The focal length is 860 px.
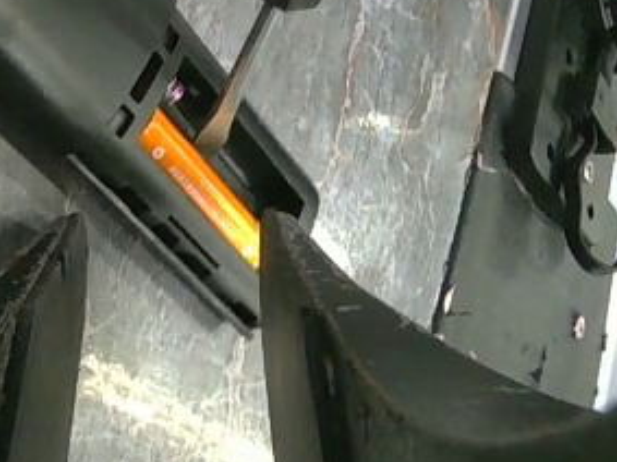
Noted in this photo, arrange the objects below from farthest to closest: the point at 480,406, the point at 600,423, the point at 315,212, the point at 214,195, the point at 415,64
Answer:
1. the point at 415,64
2. the point at 315,212
3. the point at 214,195
4. the point at 480,406
5. the point at 600,423

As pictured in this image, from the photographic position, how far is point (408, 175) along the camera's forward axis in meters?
0.245

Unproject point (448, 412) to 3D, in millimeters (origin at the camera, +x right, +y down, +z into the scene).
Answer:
(11, 14, 72)

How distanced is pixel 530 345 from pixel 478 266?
0.135ft

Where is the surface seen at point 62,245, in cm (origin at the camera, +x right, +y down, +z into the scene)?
(-3.7, 0.2, 12.7)

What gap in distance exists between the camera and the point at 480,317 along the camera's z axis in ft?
0.903

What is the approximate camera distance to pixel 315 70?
0.687 ft

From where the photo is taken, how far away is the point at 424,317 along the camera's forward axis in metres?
0.252

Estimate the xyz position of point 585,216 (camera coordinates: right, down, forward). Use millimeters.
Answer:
(93, -6, 311)

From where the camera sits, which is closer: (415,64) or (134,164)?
(134,164)

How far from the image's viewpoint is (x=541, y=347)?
30.6 cm

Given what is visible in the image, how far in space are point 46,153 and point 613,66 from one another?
0.248 metres

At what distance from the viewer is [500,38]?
0.294m

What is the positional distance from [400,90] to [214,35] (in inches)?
3.03

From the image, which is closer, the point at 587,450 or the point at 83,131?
the point at 587,450

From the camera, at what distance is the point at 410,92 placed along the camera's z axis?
0.809 ft

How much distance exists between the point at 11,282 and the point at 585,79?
0.257m

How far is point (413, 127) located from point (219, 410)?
10.5cm

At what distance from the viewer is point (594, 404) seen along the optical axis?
1.112ft

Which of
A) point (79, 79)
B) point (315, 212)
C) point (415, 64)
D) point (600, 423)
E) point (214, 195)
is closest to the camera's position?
point (600, 423)

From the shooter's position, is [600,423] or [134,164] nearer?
[600,423]

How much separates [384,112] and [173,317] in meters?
0.094

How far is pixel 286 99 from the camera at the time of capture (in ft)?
0.657
